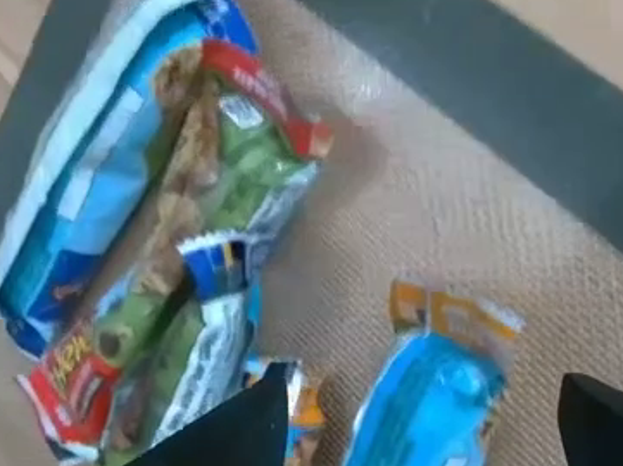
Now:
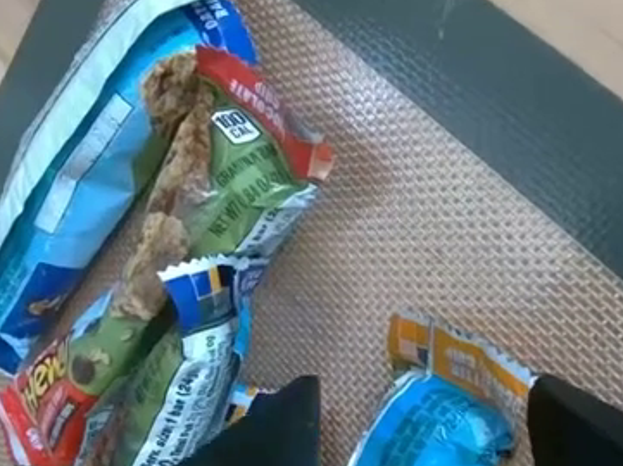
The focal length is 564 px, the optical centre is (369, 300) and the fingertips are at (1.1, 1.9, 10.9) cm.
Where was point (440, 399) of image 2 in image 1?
[439, 352]
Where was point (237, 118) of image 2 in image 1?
[242, 104]
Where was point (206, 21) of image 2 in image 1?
[209, 16]
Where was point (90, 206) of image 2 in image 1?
[107, 194]
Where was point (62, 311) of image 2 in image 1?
[84, 295]
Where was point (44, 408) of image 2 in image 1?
[72, 384]
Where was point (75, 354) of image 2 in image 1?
[100, 331]
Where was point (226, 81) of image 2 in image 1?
[230, 70]
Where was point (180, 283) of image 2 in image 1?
[196, 256]
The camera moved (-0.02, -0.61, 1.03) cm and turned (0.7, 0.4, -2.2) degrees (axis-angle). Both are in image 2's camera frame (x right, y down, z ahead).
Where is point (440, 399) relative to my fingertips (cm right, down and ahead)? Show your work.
In image 1: (439, 352)
Lens distortion: small
Without the rotation = (439, 352) rotated by (-0.7, -0.4, 2.2) degrees = (433, 361)
Shift in y = 361 − 399 = -38 px
Pixels from centre = 361 − 300 = 61 px
Depth = (focal length × move down − pixels from centre × move ahead) / shift = (564 × (-0.61) − 61 × 1.03) / (-38) = (-344.04 − 62.83) / (-38) = -406.87 / (-38) = 10.7 cm
Right of the camera = (x − centre x) × depth / focal length = (440 − 369) × 10.7 / 564 = 1.3 cm
Down from the camera = (y − centre y) × depth / focal length = (399 − 300) × 10.7 / 564 = 1.9 cm
From the fingertips = (right, down, depth) − fingertips = (1.3, 1.9, 10.7) − (1.1, 1.9, 10.9) = (0.2, 0.0, -0.2) cm
Would closing now pinch that exact spot? yes
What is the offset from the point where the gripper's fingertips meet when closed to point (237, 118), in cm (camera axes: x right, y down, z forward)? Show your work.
In image 1: (242, 104)
Lens distortion: small
Without the rotation = (242, 104) rotated by (-0.7, -0.4, 2.2) degrees = (246, 107)
Shift in y = 107 − 118 = -11 px
Pixels from centre = 107 − 300 = -193 px
Depth = (focal length × move down − pixels from centre × move ahead) / shift = (564 × (-0.61) − (-193) × 1.03) / (-11) = (-344.04 − (-198.79)) / (-11) = -145.25 / (-11) = 13.2 cm
Right of the camera = (x − centre x) × depth / focal length = (237 − 369) × 13.2 / 564 = -3.1 cm
Down from the camera = (y − centre y) × depth / focal length = (118 − 300) × 13.2 / 564 = -4.3 cm
From the fingertips = (right, down, depth) − fingertips = (-3.1, -4.3, 13.2) − (1.1, 1.9, 10.9) = (-4.2, -6.2, 2.3) cm
Would closing now pinch that exact spot? no
